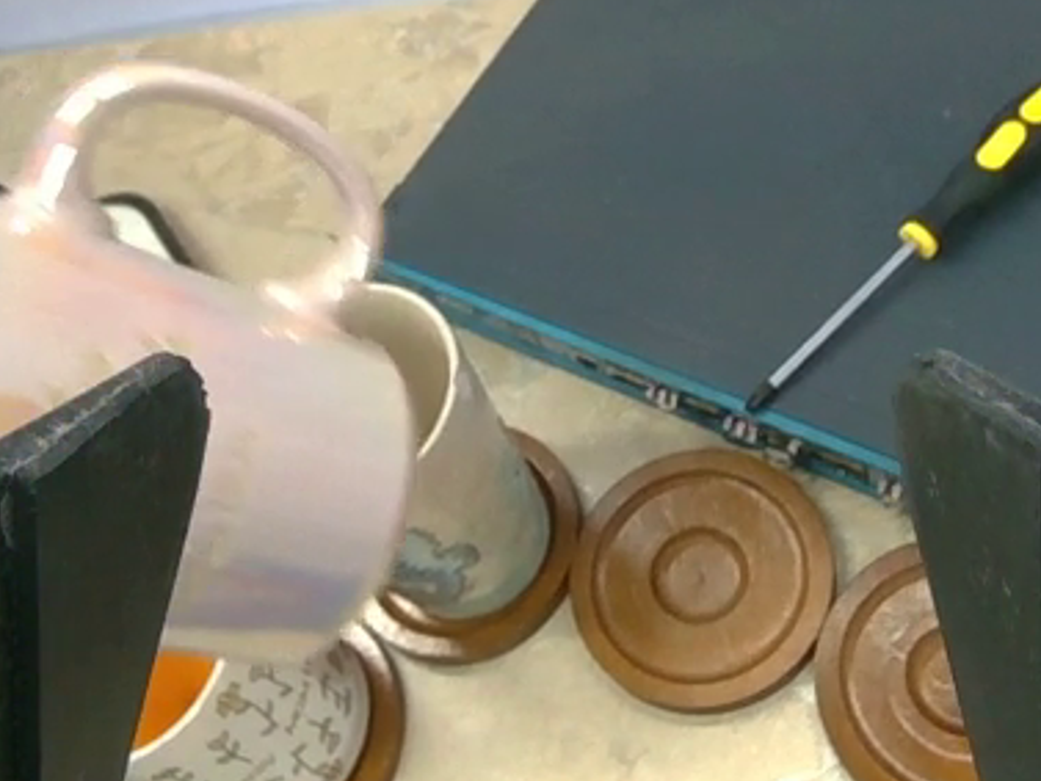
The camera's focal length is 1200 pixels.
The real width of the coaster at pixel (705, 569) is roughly 10.7cm.
